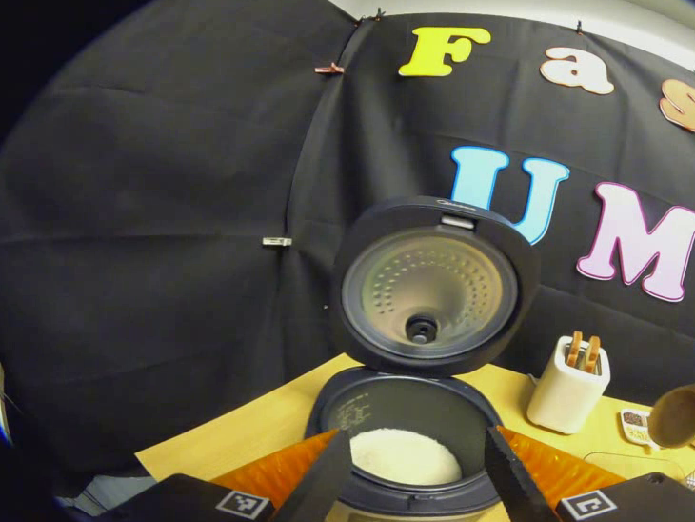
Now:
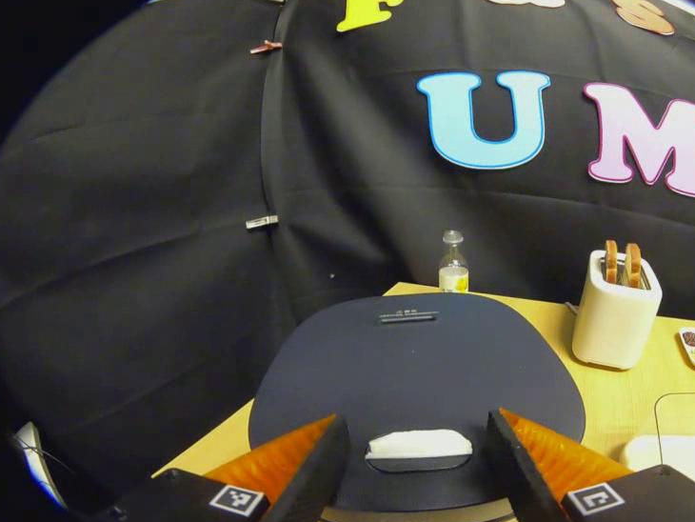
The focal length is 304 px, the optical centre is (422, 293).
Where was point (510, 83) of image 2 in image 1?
[534, 170]
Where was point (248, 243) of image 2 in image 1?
[259, 257]
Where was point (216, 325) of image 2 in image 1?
[207, 325]
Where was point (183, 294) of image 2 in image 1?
[187, 289]
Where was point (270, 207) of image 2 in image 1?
[288, 229]
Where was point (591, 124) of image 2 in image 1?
[592, 222]
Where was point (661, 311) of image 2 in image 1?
[607, 394]
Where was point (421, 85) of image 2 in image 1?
[455, 153]
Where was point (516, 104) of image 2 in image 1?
[532, 192]
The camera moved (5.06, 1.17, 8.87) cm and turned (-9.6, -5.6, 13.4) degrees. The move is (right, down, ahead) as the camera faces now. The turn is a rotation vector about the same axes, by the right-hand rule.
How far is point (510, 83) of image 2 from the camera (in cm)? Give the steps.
Same point in image 1: (534, 170)
Lens distortion: too large to triangulate
Depth ≈ 52.1 cm
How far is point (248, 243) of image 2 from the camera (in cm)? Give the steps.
Same point in image 1: (259, 257)
Lens distortion: too large to triangulate
Depth ≈ 78.4 cm
